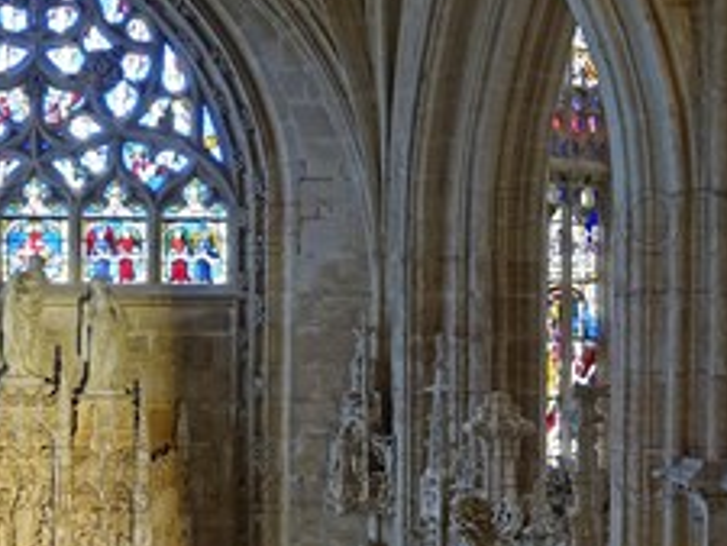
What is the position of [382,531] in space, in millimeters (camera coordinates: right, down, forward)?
(121, 1687, 10720)

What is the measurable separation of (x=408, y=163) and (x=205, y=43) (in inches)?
110

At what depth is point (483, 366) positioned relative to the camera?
9.37 meters

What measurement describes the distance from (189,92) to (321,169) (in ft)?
4.16

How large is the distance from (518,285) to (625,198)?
3.63 m

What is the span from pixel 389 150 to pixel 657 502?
493cm

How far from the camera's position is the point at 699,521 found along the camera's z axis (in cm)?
551

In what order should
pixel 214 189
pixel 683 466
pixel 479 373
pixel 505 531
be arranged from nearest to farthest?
pixel 683 466
pixel 505 531
pixel 479 373
pixel 214 189

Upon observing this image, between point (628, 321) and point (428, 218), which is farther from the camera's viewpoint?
point (428, 218)

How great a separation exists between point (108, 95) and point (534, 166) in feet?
13.0

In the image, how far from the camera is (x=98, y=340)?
11326 millimetres

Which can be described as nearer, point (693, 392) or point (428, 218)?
point (693, 392)

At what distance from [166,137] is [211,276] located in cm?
109

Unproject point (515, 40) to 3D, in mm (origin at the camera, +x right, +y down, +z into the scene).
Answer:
(798, -1242, 8935)

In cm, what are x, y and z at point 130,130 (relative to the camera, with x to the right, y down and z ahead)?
(-173, -106, 1207)

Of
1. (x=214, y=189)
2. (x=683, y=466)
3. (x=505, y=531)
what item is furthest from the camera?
(x=214, y=189)

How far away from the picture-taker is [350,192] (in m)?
11.6

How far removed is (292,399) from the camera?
454 inches

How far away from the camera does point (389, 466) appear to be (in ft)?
33.8

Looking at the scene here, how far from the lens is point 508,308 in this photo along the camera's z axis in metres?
9.43

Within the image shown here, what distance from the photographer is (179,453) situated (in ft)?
38.1

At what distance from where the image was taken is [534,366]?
947 centimetres

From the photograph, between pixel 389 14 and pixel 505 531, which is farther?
pixel 389 14
